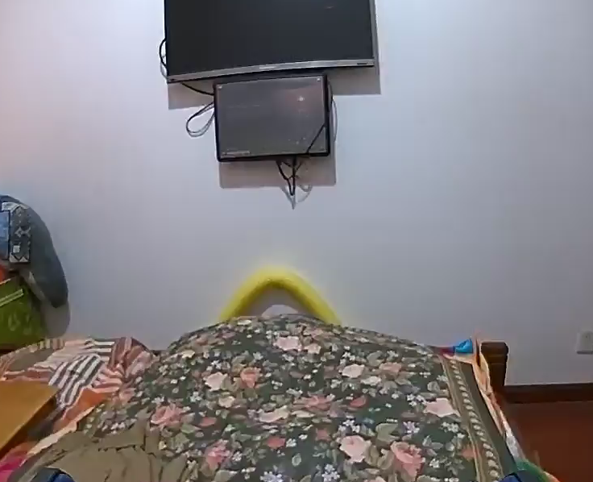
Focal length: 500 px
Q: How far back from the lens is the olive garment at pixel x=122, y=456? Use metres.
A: 0.62
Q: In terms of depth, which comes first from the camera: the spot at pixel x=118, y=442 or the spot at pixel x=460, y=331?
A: spot at pixel x=118, y=442
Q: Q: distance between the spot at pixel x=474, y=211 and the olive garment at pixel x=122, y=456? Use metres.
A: 1.50
